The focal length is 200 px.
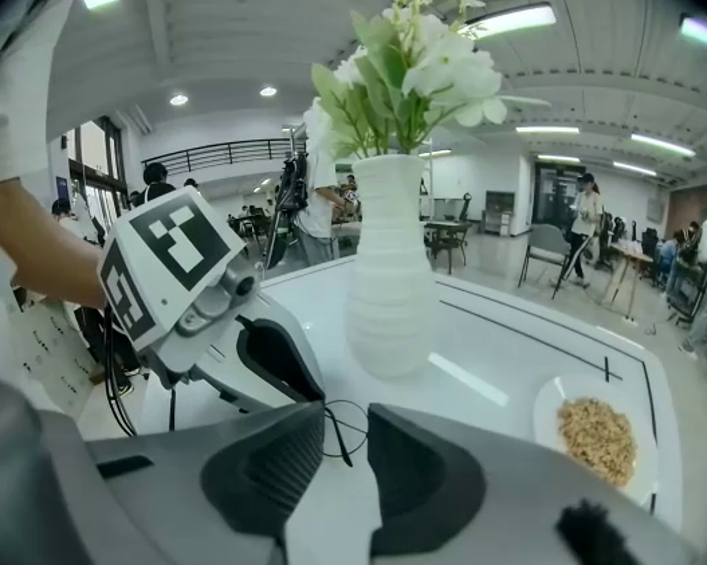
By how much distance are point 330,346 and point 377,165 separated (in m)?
0.216

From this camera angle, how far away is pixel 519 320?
0.878 feet

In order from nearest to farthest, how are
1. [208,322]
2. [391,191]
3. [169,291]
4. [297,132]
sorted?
[169,291] < [208,322] < [391,191] < [297,132]

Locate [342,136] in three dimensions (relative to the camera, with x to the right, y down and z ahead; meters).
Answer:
(-0.010, -0.138, 0.169)

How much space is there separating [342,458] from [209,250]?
0.596 feet

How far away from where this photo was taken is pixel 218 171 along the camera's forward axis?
4628 millimetres

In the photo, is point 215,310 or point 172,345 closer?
point 172,345

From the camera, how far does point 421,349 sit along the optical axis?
173 mm

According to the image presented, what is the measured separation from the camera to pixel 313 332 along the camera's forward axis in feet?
0.966

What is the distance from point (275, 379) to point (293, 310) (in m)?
0.236

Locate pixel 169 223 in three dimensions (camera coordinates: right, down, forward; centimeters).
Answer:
(-10.8, -3.7, 9.3)

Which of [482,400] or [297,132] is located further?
[297,132]

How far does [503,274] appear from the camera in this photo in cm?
259.6

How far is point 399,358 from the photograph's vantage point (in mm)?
172

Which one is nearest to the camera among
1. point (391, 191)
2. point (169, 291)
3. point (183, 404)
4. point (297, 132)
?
point (169, 291)

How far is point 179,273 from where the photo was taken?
0.093 m

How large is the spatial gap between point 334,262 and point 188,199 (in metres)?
0.537

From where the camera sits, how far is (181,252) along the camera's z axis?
0.097 meters

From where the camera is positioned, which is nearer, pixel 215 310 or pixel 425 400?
pixel 215 310

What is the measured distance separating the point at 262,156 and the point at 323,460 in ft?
21.628

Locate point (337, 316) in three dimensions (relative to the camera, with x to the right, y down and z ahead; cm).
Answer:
(-2.7, 5.6, 33.2)

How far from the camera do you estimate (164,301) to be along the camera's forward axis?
8.3cm

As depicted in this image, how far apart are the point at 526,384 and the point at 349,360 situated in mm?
205
